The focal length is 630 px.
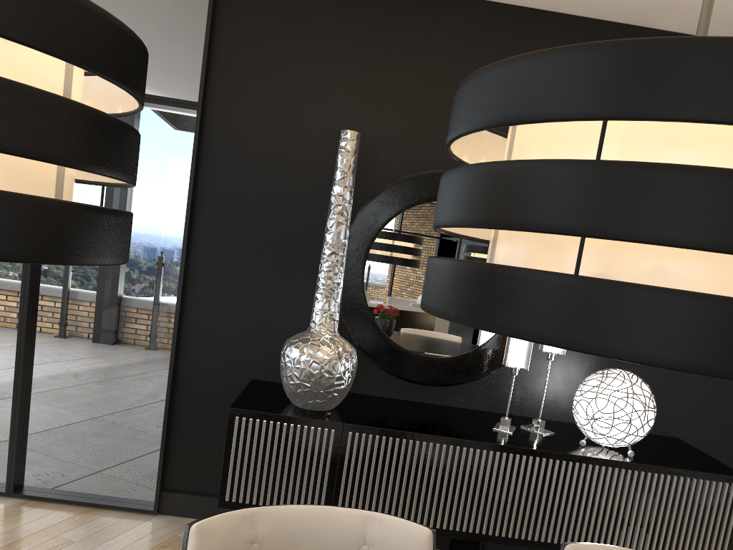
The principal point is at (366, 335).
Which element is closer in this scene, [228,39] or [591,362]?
[228,39]

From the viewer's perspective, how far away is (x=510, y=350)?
2867 mm

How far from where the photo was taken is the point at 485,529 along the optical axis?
106 inches

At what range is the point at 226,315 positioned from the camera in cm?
315

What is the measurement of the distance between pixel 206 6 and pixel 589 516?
289 centimetres

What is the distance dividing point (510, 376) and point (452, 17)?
1765mm

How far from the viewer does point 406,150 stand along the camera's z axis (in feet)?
10.1

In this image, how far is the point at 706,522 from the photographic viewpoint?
2722 millimetres

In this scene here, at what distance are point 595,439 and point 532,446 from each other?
0.32 m

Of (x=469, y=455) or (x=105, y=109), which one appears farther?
(x=469, y=455)

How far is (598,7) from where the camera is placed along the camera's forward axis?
2.90 metres

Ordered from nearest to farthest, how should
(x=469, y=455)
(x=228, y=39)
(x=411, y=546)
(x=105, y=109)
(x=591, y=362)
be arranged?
(x=105, y=109), (x=411, y=546), (x=469, y=455), (x=228, y=39), (x=591, y=362)

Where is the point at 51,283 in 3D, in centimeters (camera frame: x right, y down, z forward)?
(-154, -26, 310)

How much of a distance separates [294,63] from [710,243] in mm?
2856

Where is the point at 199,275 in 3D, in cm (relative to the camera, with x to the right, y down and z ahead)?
(-83, -30, 312)

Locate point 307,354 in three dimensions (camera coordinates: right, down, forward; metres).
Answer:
(-0.25, 0.08, 2.67)

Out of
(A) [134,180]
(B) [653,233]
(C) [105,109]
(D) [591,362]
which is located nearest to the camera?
(B) [653,233]

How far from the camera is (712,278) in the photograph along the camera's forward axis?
22.2 inches

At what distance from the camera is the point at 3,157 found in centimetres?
64

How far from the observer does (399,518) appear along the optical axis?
1.66 m

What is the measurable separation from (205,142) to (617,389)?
2.21 meters

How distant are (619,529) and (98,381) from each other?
8.37 feet

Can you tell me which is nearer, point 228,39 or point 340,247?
point 340,247
